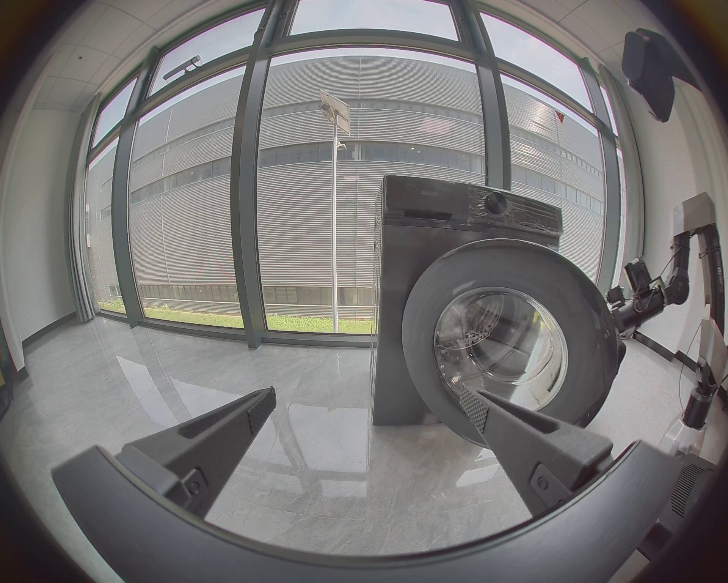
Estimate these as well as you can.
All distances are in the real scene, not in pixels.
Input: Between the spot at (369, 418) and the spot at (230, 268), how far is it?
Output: Approximately 1.199 m.
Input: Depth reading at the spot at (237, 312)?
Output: The spot at (237, 312) sits about 1.238 m away.
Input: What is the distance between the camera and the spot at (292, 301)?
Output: Roughly 1.222 m.
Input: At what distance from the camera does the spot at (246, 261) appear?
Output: I'd say 1.028 m.
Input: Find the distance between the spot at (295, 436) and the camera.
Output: That's 0.606 m.
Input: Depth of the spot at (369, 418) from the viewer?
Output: Around 0.710 m.
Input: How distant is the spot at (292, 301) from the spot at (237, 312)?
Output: Best guess: 0.437 m.
